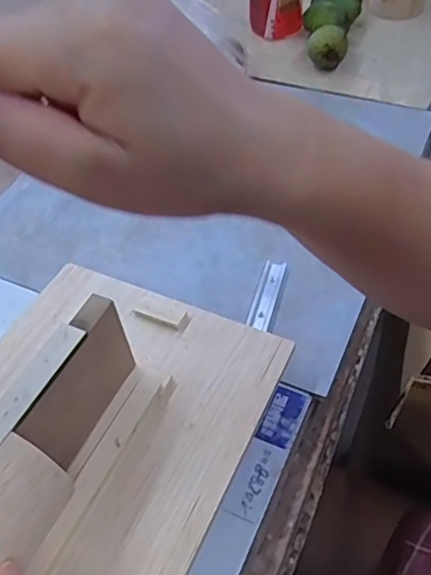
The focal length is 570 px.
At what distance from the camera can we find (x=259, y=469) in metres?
0.397

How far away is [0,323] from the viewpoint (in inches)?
19.51

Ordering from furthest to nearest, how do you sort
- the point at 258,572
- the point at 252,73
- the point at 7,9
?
the point at 7,9 → the point at 252,73 → the point at 258,572

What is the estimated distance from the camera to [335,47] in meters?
0.684

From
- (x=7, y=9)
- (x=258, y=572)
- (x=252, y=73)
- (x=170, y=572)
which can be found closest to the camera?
(x=170, y=572)

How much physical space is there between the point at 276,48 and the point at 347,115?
0.516ft

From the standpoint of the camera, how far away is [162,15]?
170mm

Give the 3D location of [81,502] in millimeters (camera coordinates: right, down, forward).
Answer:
(-81, 129, 351)

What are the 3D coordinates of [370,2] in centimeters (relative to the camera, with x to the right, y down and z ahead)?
(22.0, -40.2, 78.0)

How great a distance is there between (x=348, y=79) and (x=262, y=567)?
0.562 metres

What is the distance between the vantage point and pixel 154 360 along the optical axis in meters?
0.426

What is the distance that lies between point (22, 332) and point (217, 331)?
0.503 ft

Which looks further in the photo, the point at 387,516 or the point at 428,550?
the point at 387,516

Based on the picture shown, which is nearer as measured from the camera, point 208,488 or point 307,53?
point 208,488

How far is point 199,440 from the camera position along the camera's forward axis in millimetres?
382

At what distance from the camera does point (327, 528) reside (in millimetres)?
541

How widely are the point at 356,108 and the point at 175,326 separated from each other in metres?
0.397

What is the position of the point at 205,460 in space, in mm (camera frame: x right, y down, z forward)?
(-6, 111, 373)

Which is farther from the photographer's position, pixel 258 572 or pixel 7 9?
pixel 7 9

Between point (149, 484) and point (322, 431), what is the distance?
0.142 m

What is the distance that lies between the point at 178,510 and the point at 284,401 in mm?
117

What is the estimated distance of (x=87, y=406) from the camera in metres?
0.378

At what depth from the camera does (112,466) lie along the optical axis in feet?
1.194
